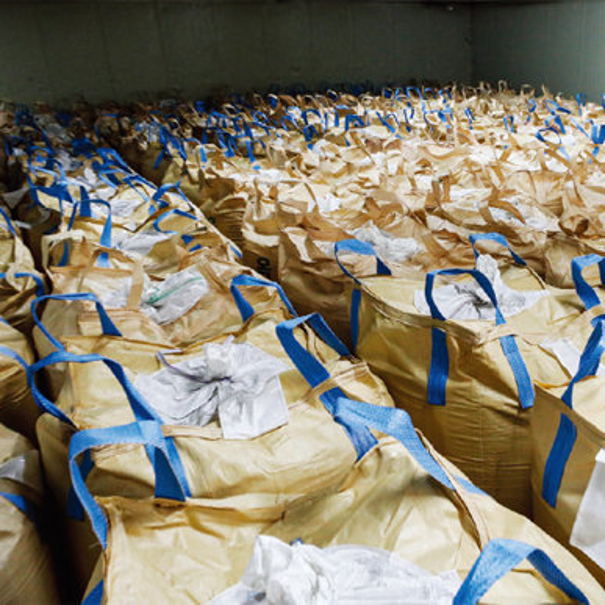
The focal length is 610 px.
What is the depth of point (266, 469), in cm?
181.9
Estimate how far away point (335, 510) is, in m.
1.584
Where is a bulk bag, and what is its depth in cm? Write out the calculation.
Position in the image: (197, 433)
Edges: (38, 424), (388, 396)
Size in pixels = √((388 − 38)² + (424 − 396)²) = 351 px
Real size ≈ 116.0 cm
Depth = focal length × real size ÷ size in pixels = 610 × 116.0 ÷ 351 = 201.6 cm
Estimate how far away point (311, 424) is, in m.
1.953
